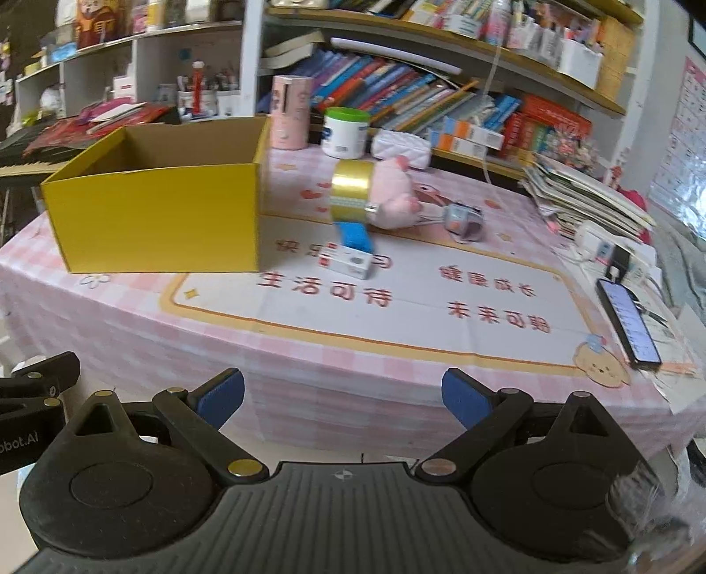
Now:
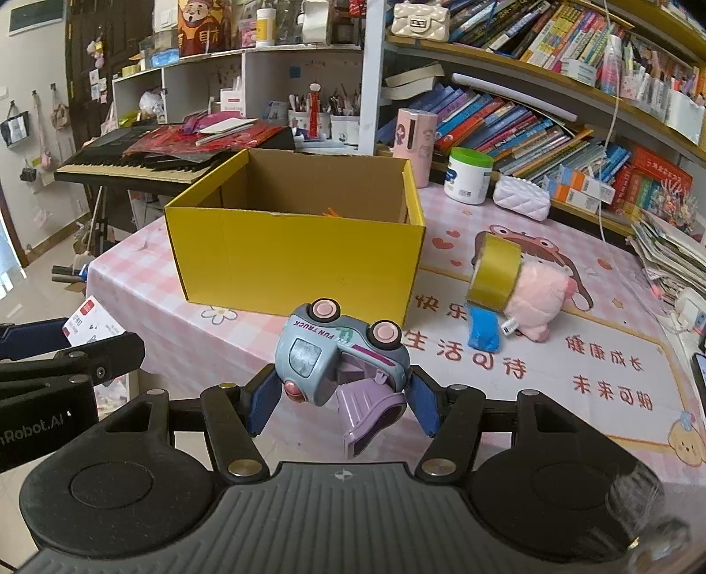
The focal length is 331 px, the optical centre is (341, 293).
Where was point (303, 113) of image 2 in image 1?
[191, 92]
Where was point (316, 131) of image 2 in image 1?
[200, 108]
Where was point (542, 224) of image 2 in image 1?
[423, 172]
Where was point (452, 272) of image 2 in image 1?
[317, 217]
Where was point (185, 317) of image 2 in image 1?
[66, 287]
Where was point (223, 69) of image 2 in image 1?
[119, 58]
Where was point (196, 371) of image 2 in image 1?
[88, 345]
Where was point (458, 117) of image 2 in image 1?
[338, 79]
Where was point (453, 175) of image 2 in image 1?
[329, 132]
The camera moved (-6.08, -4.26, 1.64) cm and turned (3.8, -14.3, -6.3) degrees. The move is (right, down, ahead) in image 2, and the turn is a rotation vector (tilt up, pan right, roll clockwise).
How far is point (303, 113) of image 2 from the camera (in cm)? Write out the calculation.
Same point in image 1: (191, 92)
Lens distortion: too large to triangulate
Depth by eye ~ 91.1 cm
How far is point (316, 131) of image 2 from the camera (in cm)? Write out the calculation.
Same point in image 1: (200, 108)
Lens distortion: too large to triangulate
Depth by eye ~ 76.1 cm
